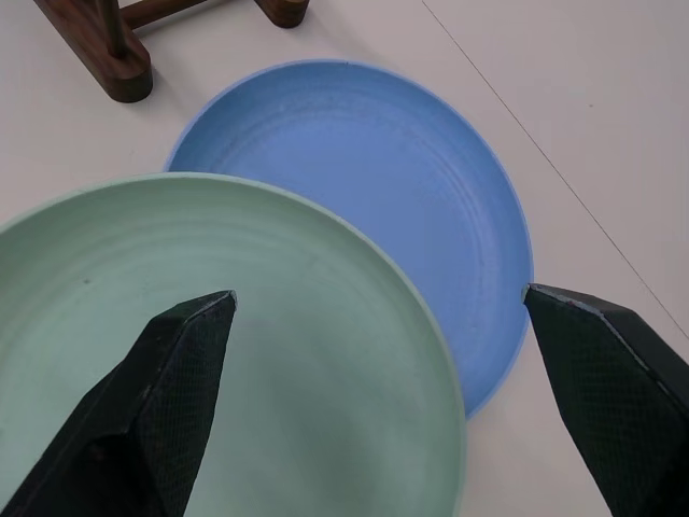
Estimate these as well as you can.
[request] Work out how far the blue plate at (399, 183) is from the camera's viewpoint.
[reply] 0.243 metres.
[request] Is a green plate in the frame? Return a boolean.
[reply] True
